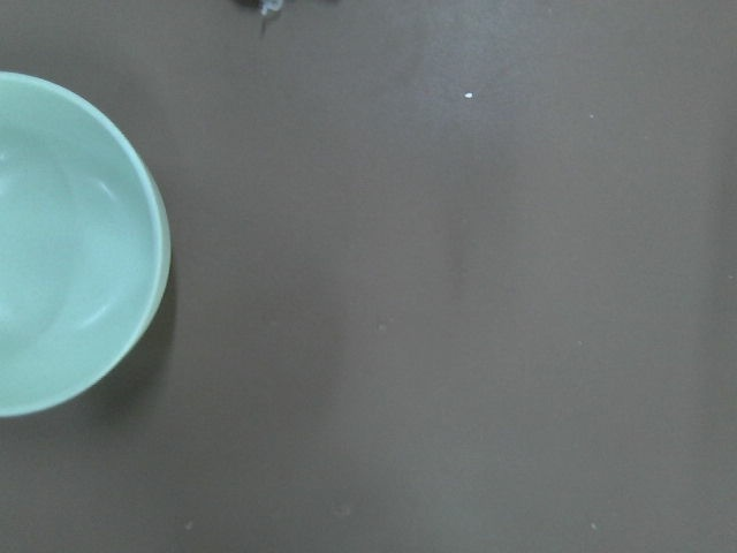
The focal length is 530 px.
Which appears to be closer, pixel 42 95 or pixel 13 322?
pixel 42 95

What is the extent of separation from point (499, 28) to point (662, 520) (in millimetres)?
260

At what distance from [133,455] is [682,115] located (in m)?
0.32

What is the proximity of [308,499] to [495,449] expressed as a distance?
0.319ft

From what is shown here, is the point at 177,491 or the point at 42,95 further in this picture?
the point at 177,491

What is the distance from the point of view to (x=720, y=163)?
0.869 feet

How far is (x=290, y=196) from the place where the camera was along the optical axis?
26.5 cm

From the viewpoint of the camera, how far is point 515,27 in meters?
0.26

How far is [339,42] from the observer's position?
10.39 inches

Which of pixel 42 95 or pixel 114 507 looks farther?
pixel 114 507

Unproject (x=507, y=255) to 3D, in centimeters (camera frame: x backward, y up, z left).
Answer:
(-26.5, 1.0, -6.8)

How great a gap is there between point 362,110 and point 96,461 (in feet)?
0.72

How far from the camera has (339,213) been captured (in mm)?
265

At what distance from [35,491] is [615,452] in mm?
292

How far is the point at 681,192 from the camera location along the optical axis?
0.870ft

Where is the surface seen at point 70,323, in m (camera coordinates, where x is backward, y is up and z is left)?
(-0.262, -0.024, 0.147)

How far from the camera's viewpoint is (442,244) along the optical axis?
0.27m

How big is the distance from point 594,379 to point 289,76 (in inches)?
8.43

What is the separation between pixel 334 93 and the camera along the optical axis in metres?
0.26

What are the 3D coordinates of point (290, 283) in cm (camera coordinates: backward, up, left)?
(-26.5, -0.5, 3.9)

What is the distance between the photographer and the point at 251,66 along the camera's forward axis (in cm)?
26.4
